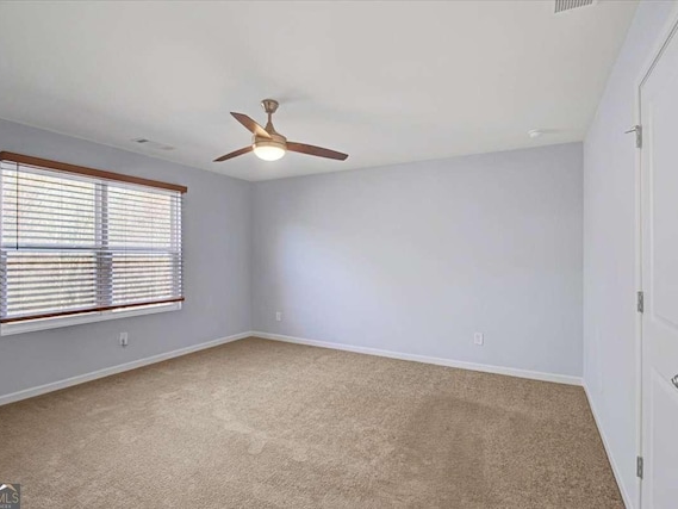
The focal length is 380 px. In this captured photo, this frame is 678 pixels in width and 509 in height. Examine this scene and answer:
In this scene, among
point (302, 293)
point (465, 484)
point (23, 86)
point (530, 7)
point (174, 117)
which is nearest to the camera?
point (530, 7)

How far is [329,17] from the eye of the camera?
72.6 inches

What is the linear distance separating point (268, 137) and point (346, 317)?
303 cm

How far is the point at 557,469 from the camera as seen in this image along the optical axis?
7.64 ft

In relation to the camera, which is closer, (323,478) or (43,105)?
(323,478)

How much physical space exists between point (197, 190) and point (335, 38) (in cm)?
349

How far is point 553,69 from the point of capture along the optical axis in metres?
2.40

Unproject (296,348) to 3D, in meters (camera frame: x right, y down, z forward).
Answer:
(-0.59, 1.28, 5.16)

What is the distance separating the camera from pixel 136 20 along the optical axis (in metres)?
1.85

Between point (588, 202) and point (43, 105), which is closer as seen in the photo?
point (43, 105)

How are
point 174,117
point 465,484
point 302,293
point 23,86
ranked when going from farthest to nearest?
point 302,293 → point 174,117 → point 23,86 → point 465,484

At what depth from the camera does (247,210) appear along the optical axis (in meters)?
5.82

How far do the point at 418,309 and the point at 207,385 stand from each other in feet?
8.25

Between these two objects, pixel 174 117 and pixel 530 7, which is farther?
pixel 174 117

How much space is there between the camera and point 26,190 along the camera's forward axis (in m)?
3.29

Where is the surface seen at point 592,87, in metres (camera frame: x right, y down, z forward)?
(1.72, -1.13, 2.64)

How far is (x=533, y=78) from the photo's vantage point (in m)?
2.51

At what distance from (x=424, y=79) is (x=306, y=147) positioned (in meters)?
0.95

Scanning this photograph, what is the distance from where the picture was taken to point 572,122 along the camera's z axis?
330cm

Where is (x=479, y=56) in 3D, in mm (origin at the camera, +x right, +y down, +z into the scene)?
(808, -1141, 2221)

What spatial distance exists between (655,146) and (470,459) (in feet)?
6.50

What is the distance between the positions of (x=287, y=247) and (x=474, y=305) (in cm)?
269

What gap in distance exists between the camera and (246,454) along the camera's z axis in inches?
96.1
